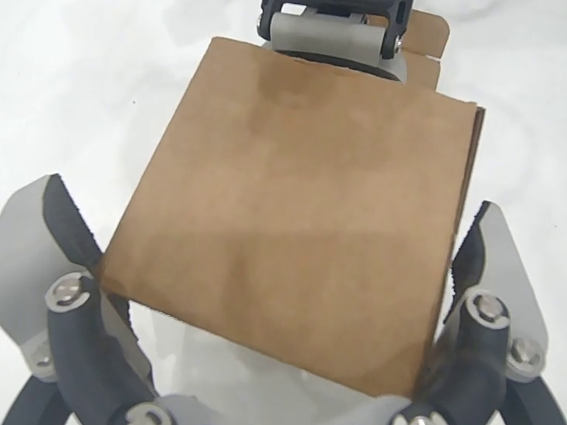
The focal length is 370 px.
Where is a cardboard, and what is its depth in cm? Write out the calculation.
Location: (290, 218)
Edges: (172, 120), (456, 228)
Size in pixels = √((456 − 172)² + (228 − 120)²) = 304 px
Actual size ≈ 8.4 cm
Depth = focal length × actual size / size in pixels = 370 × 8.4 / 304 = 10.2 cm
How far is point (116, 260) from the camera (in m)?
0.096
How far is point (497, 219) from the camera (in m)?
0.111
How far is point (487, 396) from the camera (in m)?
0.068
